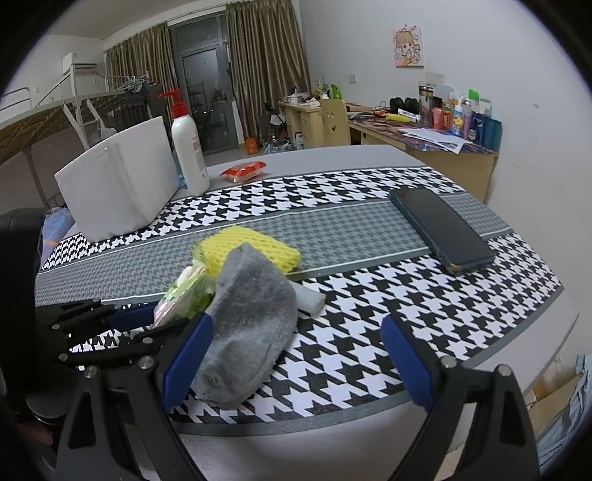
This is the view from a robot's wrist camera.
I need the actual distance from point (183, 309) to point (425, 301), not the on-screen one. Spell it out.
Nineteen centimetres
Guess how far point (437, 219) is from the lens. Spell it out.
Twenty-three centimetres
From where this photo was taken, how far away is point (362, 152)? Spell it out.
Forty-six centimetres
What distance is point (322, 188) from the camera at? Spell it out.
Thirty-three centimetres
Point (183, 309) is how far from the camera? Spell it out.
Fifteen centimetres
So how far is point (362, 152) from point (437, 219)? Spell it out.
Thirty centimetres
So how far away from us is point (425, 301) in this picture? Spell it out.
Sixteen centimetres
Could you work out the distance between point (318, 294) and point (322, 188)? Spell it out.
Twenty-one centimetres
